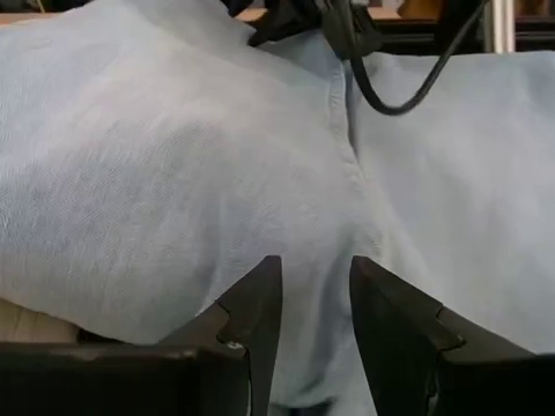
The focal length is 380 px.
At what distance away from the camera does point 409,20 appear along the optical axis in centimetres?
45.6

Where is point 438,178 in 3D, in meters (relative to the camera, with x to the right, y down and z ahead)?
(0.099, -0.018, 0.232)

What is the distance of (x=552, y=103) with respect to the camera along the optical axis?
287mm

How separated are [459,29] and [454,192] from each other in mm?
287

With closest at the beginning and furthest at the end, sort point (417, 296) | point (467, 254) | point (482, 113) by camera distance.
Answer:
point (417, 296)
point (467, 254)
point (482, 113)

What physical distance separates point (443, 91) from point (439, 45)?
0.168m

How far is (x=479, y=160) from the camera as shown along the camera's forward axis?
245 mm

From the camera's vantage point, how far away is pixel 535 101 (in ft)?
0.955

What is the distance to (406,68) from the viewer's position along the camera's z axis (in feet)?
1.083

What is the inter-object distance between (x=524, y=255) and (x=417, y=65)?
0.207m

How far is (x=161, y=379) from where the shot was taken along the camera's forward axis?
1.37 inches

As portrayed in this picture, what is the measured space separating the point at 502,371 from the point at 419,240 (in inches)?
6.45

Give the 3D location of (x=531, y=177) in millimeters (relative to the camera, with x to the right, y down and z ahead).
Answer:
(158, -19, 234)

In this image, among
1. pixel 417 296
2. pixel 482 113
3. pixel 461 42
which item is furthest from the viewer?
pixel 461 42

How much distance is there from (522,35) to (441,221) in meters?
0.382

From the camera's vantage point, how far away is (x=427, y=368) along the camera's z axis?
61 mm

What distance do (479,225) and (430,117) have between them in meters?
0.107

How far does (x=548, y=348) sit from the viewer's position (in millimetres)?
160

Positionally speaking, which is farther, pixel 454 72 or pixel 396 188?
pixel 454 72

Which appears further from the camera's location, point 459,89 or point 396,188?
point 459,89

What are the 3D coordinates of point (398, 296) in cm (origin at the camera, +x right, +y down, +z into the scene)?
(2.5, 1.8, 7.8)

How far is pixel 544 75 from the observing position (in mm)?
308

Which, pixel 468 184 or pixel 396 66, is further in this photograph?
pixel 396 66
